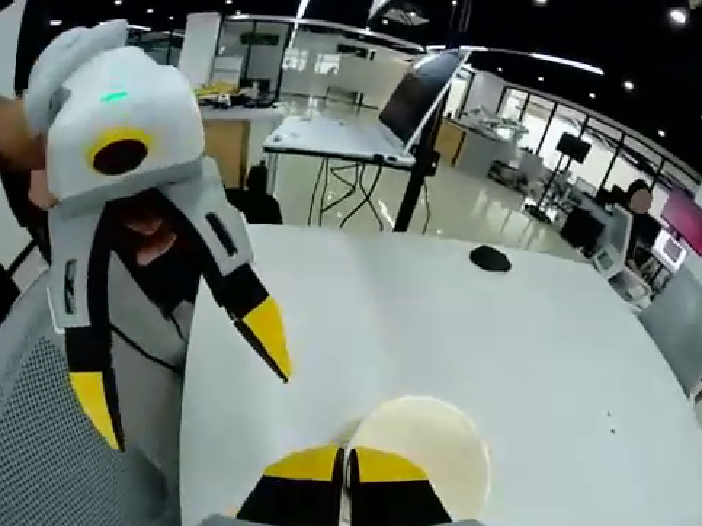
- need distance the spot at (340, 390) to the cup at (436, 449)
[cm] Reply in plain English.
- About 19.6 cm, straight-line.
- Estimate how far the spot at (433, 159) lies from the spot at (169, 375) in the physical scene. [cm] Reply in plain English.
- Around 67.0 cm, point to point.
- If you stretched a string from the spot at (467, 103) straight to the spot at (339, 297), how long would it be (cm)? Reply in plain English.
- 602.2 cm or so.
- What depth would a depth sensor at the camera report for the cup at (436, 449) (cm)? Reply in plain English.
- The cup at (436, 449) sits about 12.1 cm away.
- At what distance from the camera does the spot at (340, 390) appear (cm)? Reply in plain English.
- 30.4 cm or so.
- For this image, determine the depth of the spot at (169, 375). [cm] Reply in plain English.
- Around 25.5 cm.
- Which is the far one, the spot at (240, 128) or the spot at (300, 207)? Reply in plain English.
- The spot at (300, 207).
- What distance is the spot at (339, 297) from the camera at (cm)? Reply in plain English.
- About 42.5 cm.
